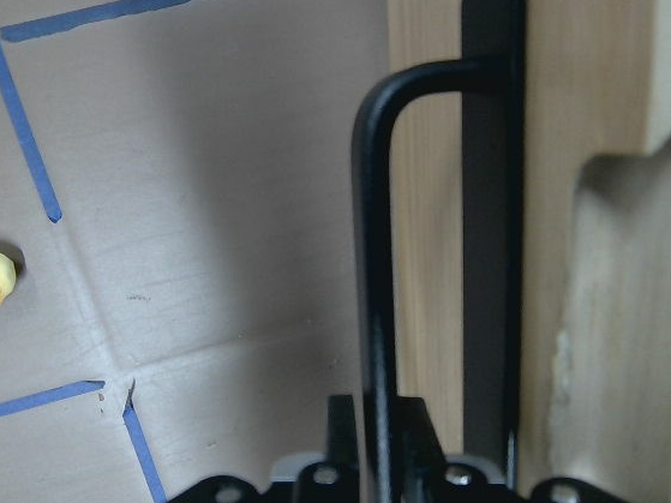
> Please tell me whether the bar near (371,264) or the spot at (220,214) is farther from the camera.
The spot at (220,214).
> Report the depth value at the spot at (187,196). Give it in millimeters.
Around 375 millimeters.
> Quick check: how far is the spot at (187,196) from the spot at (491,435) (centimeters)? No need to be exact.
Around 27 centimeters.
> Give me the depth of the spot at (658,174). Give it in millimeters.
Around 113 millimeters.
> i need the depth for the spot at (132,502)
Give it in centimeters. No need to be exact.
Around 43 centimeters.
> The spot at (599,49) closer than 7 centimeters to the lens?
No.
